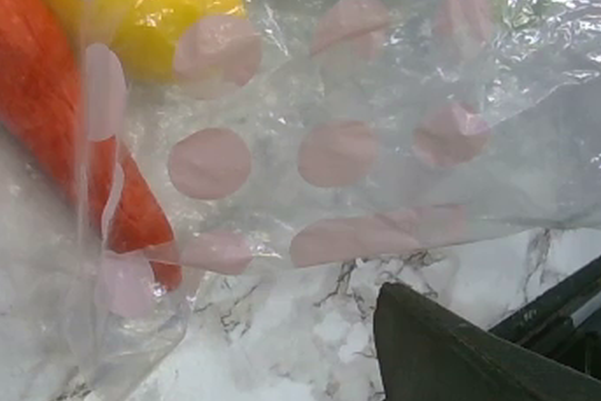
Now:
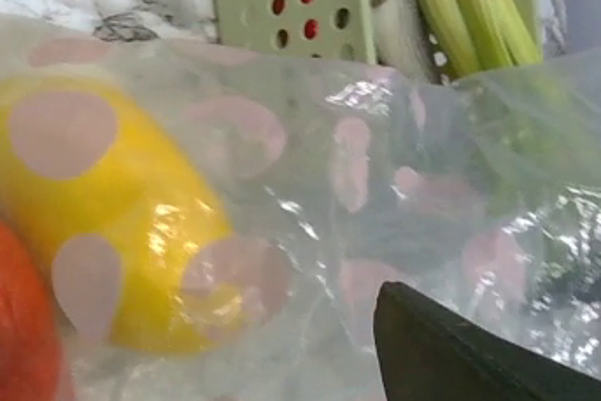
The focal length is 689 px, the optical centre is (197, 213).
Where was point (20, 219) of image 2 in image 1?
moved
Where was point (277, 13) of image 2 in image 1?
out of view
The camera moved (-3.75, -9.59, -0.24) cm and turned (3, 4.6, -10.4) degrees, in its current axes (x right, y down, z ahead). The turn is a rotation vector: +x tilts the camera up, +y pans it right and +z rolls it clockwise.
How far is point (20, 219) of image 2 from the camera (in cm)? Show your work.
Same point in image 1: it moved, so can't triangulate
Estimated depth ~ 19.9 cm
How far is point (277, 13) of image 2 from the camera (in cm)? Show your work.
Same point in image 1: out of view, so can't triangulate
Estimated depth ~ 30.1 cm
